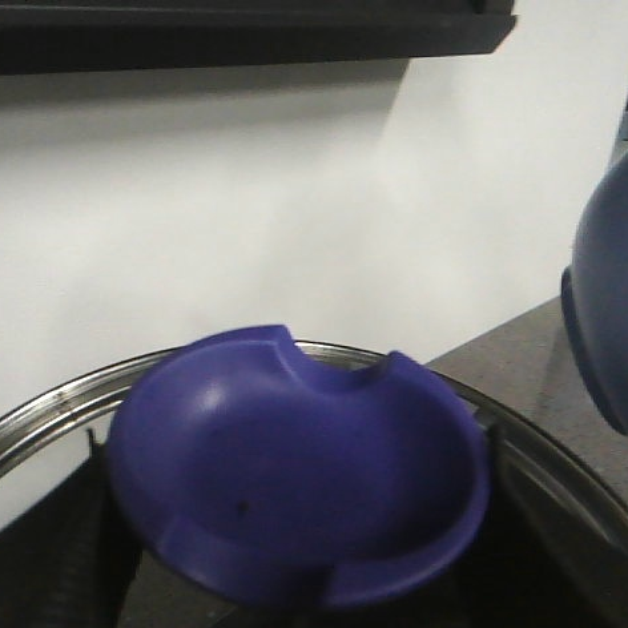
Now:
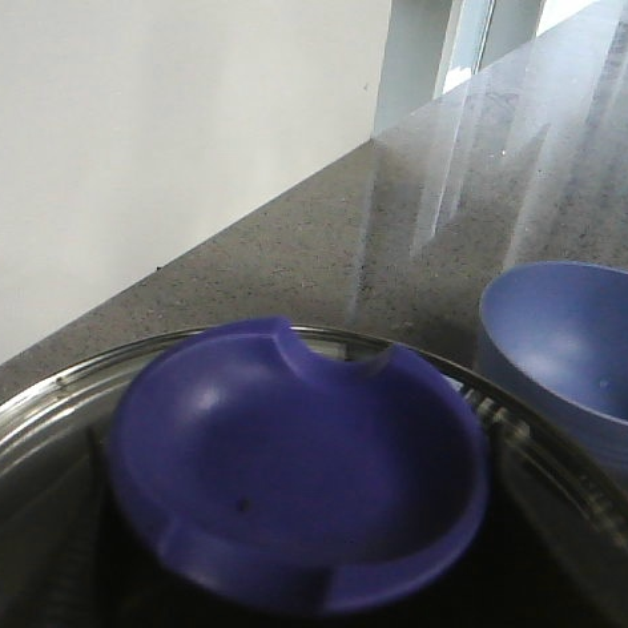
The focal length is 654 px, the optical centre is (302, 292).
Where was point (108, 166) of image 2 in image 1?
[368, 306]
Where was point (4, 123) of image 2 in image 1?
[314, 275]
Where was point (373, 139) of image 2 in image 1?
hidden
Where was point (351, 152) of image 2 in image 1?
[554, 301]
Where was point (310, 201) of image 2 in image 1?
[514, 343]
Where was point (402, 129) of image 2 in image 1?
hidden
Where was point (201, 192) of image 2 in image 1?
[426, 327]
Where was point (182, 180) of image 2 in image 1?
[415, 317]
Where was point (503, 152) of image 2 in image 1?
out of view
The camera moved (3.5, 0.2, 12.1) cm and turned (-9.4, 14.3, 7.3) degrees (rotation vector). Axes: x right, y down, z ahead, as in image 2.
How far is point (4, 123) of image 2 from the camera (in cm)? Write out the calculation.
Same point in image 1: (314, 275)
Lens distortion: small
Corrected for the turn = (314, 275) rotated by (9.4, -14.3, -7.3) degrees = (137, 173)
Parallax in x = 137 - 4 = 133 px
Pixels from centre = 137 - 302 = -165 px
Depth = (focal length × move right - pixels from centre × move ahead) / parallax = (654 × 3.5 - (-165) × 12.1) / 133 = (2289 - (-1996.5)) / 133 = 4285.5 / 133 = 32.2 cm
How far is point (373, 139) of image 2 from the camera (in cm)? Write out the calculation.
Same point in image 1: hidden, so can't triangulate
Depth by eye ≈ 72.5 cm
